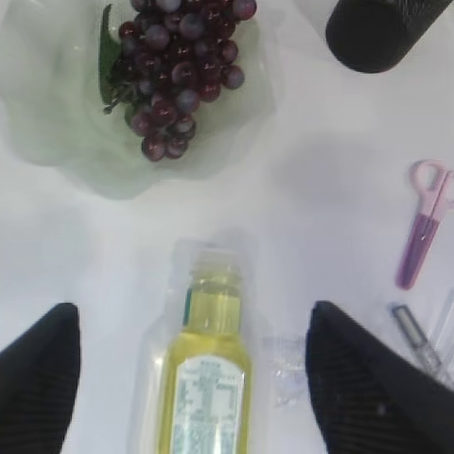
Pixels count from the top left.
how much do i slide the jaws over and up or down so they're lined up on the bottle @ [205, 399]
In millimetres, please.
9 to the right / 141 down
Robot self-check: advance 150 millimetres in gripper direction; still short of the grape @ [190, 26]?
yes
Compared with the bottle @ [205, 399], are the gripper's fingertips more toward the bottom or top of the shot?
top
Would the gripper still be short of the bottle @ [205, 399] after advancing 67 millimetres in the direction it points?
yes
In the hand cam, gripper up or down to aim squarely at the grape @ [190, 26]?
up
